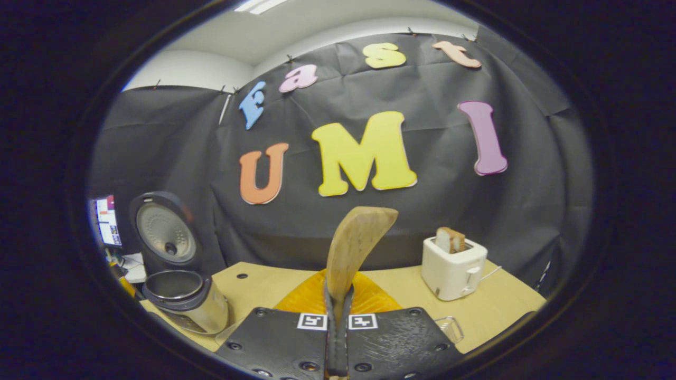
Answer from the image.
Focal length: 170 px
farther one between the spot at pixel column 341, row 276 and the spot at pixel column 458, row 156:
the spot at pixel column 458, row 156
distance from camera to the spot at pixel column 258, row 258:
817 millimetres
estimated 3D distance, the spot at pixel column 267, row 145 to the spot at pixel column 418, row 243:
802 millimetres
the spot at pixel column 341, row 276 to the spot at pixel column 458, row 156 straight line:
575 millimetres
